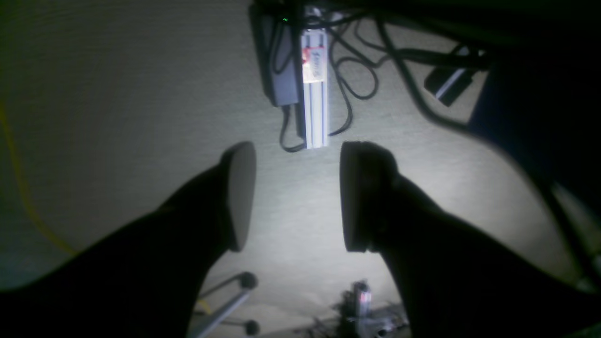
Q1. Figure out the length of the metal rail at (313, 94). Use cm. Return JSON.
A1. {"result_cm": 28.6}

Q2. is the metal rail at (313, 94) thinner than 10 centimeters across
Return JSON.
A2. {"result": true}

